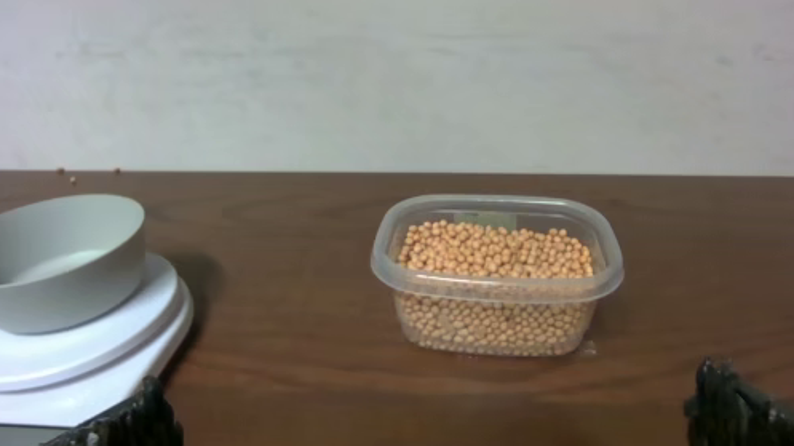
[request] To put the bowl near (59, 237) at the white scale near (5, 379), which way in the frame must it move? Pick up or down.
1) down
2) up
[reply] 1)
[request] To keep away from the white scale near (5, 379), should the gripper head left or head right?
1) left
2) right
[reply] 2)
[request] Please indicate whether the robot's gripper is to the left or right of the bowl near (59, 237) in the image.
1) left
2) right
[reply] 2)
